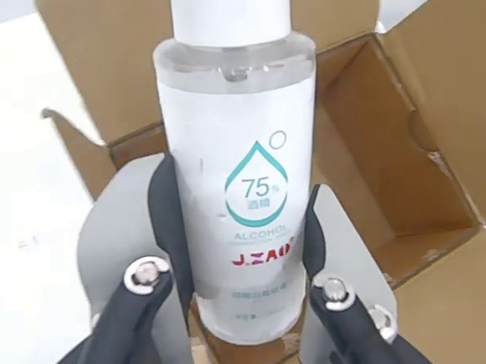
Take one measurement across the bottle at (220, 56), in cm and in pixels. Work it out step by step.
Real size ≈ 3.9 cm
Endpoints: (155, 65), (313, 44)
Apparent size = √((313 - 155)² + (65 - 44)²) = 159 px
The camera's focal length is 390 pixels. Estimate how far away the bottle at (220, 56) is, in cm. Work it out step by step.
Depth = focal length · real size / apparent size = 390 · 3.9 / 159 = 9.6 cm
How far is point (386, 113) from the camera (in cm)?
44.8
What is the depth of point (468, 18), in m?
0.359
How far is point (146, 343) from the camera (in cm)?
8.2
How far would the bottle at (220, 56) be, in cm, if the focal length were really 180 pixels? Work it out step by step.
Depth = focal length · real size / apparent size = 180 · 3.9 / 159 = 4.4 cm
